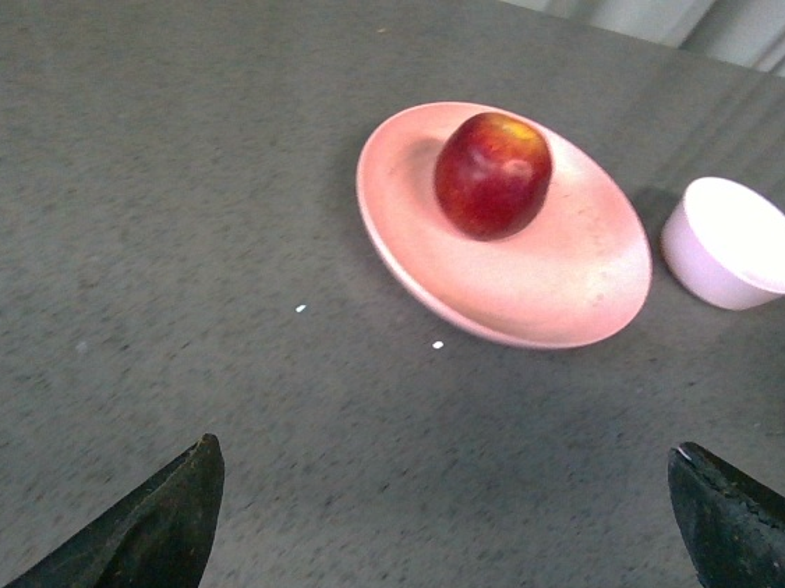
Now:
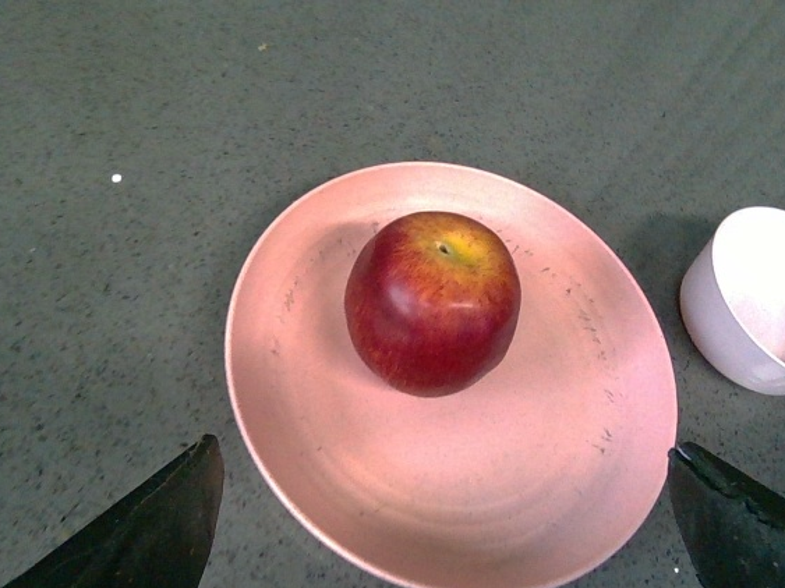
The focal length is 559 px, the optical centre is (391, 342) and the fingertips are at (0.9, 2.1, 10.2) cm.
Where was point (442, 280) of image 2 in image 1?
[506, 142]
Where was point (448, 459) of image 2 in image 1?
[490, 282]
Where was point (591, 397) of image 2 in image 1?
[591, 274]
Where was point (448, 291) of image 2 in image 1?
[509, 149]
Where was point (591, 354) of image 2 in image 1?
[593, 251]
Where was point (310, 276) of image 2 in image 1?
[406, 163]
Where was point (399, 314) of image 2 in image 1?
[476, 161]
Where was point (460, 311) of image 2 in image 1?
[515, 163]
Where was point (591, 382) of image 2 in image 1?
[592, 266]
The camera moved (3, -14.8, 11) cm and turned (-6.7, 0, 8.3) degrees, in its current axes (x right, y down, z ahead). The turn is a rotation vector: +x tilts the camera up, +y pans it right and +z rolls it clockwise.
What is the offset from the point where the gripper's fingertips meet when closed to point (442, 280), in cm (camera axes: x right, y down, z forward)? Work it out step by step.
Same point in image 1: (506, 142)
Lens distortion: small
Without the rotation = (506, 142) rotated by (6.7, 0, -8.3) degrees = (476, 49)
Disparity in y = 49 - 280 = -231 px
Pixels from centre = 49 - 342 = -293 px
Depth = (focal length × move down - pixels from centre × move ahead) / disparity = (559 × (-14.8) - (-293) × 11) / (-231) = (-8273.2 - (-3223)) / (-231) = -5050.2 / (-231) = 21.9 cm
Right of the camera = (x - centre x) × depth / focal length = (442 - 391) × 21.9 / 559 = 2.0 cm
Down from the camera = (y - centre y) × depth / focal length = (280 - 342) × 21.9 / 559 = -2.4 cm
From the fingertips = (right, down, depth) - fingertips = (2.0, -2.4, 21.9) - (0.9, 2.1, 10.2) = (1.1, -4.5, 11.7) cm
If I closed now, would that point be between the fingertips? no
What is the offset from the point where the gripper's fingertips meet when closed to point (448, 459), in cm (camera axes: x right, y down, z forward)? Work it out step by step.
Same point in image 1: (490, 282)
Lens distortion: small
Without the rotation = (490, 282) rotated by (6.7, 0, -8.3) degrees = (477, 201)
Disparity in y = 201 - 459 = -258 px
Pixels from centre = 201 - 342 = -141 px
Depth = (focal length × move down - pixels from centre × move ahead) / disparity = (559 × (-14.8) - (-141) × 11) / (-258) = (-8273.2 - (-1551)) / (-258) = -6722.2 / (-258) = 26.1 cm
Right of the camera = (x - centre x) × depth / focal length = (448 - 391) × 26.1 / 559 = 2.7 cm
Down from the camera = (y - centre y) × depth / focal length = (459 - 342) × 26.1 / 559 = 5.5 cm
From the fingertips = (right, down, depth) - fingertips = (2.7, 5.5, 26.1) - (0.9, 2.1, 10.2) = (1.8, 3.4, 15.9) cm
If I closed now, would that point be between the fingertips? no
